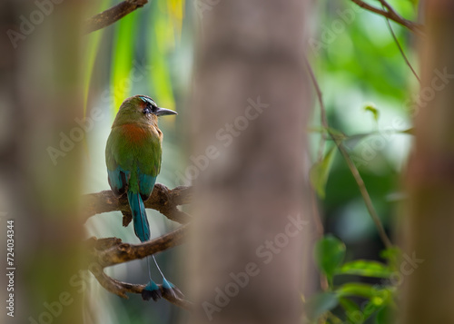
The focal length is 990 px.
What's the depth of the thin twig @ (350, 162) in this frame? [m] Round it. -> 1.65
The perch branch @ (154, 202) is further than pixel (38, 73) by how much? [m] Round it. -> 0.58
Which one is more in the foreground, the bird @ (138, 169) or pixel (16, 253)? -> pixel (16, 253)
Work out how far pixel (54, 92) is from the camera's viewpoint. [m] Round it. -> 0.98
What's the camera's distance to pixel (429, 140)? [m] Round it. -> 0.99
Please compute the straight-line distance between the bird @ (138, 169) and pixel (54, 92). [m] Round it. -> 0.63
